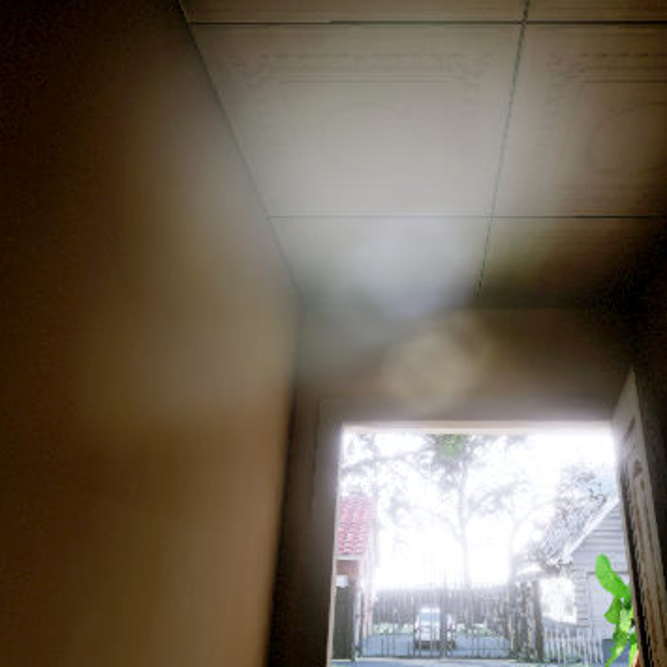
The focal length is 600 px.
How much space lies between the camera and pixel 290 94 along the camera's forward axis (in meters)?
2.07

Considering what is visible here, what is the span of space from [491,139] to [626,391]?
121cm

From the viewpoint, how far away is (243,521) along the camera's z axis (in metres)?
2.43

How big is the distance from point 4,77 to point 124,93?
43cm

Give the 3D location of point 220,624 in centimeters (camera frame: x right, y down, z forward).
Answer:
(-38, 101, 218)

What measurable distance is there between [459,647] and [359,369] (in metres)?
25.8

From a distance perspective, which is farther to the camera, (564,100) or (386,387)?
(386,387)

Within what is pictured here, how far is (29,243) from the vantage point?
3.86 feet

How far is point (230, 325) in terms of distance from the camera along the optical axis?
89.2 inches

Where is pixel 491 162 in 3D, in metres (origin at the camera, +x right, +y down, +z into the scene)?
(0.62, -0.67, 2.27)

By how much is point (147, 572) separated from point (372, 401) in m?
1.79

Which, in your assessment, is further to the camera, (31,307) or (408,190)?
(408,190)

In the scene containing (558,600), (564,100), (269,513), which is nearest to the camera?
(564,100)

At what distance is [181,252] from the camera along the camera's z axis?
1.83m

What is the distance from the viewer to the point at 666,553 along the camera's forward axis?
195 cm

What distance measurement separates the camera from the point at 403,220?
8.83 ft

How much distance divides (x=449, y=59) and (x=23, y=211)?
1314 millimetres

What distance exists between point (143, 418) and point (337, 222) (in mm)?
1437

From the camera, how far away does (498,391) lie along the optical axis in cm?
320

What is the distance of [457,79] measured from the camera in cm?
192

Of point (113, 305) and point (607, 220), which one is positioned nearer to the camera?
point (113, 305)

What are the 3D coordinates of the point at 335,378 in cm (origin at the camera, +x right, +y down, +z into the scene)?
(3, 25, 337)

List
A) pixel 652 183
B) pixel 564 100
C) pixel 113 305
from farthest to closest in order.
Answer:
pixel 652 183, pixel 564 100, pixel 113 305
